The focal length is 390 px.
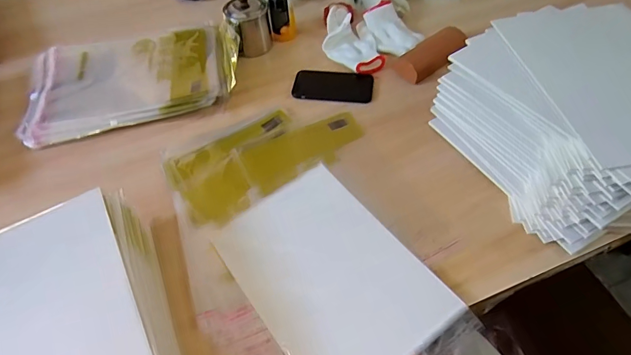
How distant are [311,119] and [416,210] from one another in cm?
25.1

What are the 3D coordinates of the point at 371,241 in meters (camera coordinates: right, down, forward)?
(0.076, 0.089, 0.541)

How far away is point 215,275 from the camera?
0.53m

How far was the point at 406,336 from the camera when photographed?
0.47 metres

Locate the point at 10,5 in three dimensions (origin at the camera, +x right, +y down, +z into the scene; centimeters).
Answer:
(-77.6, -43.7, 98.9)

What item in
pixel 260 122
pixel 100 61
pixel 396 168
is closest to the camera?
pixel 396 168

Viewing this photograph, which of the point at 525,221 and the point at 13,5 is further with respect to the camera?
the point at 13,5

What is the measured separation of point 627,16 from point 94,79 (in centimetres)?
89.4

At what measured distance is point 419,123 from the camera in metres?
0.68

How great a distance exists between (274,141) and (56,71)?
0.47 meters

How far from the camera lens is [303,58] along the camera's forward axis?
2.625 ft

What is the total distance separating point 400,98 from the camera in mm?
717

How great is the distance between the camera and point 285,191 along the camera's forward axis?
1.999ft

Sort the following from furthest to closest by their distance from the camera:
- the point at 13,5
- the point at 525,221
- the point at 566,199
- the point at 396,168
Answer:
the point at 13,5
the point at 396,168
the point at 525,221
the point at 566,199

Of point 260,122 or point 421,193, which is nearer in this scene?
point 421,193

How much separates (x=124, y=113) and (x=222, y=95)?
0.18 m

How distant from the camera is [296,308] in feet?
1.63

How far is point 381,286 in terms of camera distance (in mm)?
508

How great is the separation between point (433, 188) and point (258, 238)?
27.5cm

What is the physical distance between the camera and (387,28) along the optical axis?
0.80 m

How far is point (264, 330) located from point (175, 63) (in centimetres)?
53.6

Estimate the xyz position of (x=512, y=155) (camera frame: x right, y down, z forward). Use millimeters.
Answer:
(275, -31, 549)

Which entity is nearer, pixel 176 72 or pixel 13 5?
pixel 176 72
